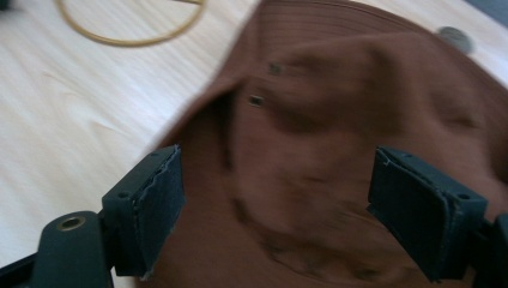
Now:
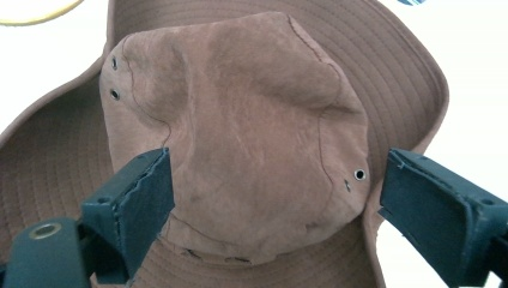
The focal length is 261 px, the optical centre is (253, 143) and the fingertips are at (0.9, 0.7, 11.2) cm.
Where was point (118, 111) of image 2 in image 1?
[254, 118]
